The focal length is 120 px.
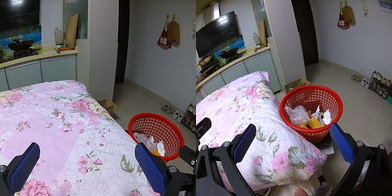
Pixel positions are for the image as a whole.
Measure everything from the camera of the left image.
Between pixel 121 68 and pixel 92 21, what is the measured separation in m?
1.679

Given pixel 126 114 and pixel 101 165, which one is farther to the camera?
pixel 126 114

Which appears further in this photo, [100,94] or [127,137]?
[100,94]

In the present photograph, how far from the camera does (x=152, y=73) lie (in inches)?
78.71

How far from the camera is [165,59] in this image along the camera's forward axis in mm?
1689

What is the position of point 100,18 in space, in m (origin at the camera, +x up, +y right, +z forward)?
(0.701, 0.040, 0.881)

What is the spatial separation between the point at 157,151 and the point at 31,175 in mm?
367

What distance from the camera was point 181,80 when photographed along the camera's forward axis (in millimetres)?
1541

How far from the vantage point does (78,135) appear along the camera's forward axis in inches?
10.97

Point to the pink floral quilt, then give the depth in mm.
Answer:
(40, 129), 285 mm

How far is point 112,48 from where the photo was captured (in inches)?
42.74

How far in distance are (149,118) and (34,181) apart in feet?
1.372

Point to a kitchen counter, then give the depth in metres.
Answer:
(18,60), 0.894 metres

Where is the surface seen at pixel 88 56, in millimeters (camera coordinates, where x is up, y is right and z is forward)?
(369, -78, 1016)

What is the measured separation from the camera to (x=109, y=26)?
0.956 meters

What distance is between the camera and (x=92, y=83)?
3.759 feet

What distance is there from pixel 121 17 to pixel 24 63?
1.932 m

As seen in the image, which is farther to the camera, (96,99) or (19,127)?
(96,99)

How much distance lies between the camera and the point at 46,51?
1221mm
